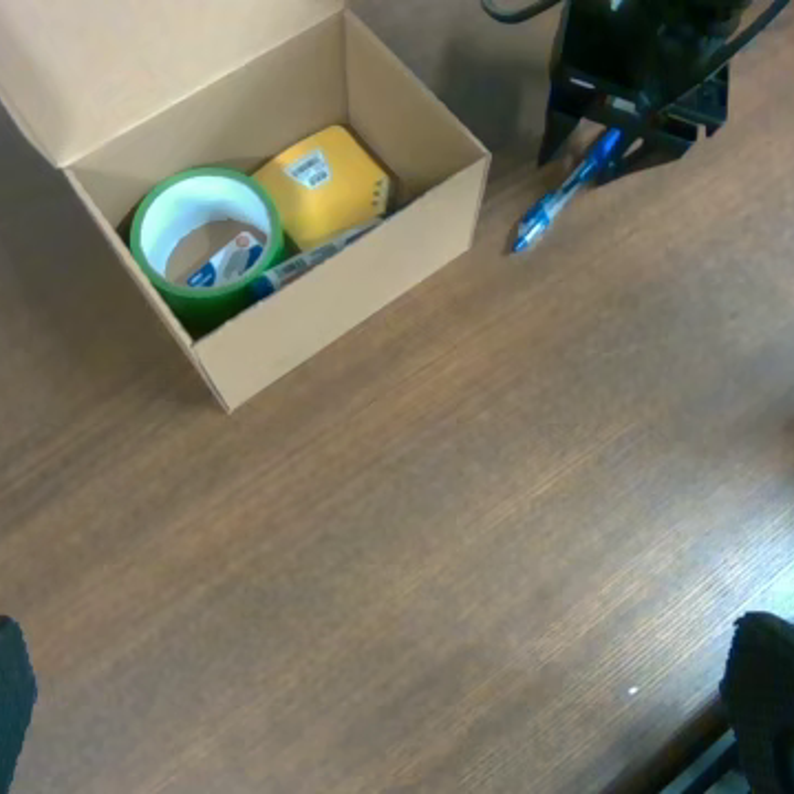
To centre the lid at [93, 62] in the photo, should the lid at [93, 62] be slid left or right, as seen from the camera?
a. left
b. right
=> b. right
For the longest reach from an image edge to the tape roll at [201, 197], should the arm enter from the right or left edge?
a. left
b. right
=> b. right
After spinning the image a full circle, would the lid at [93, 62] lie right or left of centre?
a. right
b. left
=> b. left
